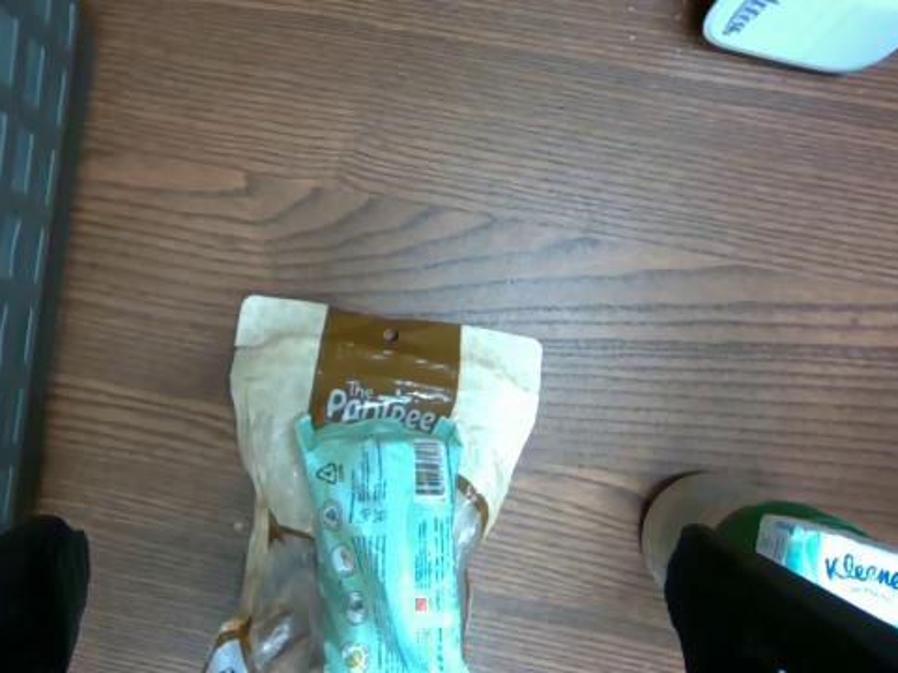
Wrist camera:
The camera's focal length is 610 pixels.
Taken left-right from the claw, the teal packet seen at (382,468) is located 6 mm to the right.
Only counting the approach direction, the teal packet is forward of the fingertip plane by 143 mm.
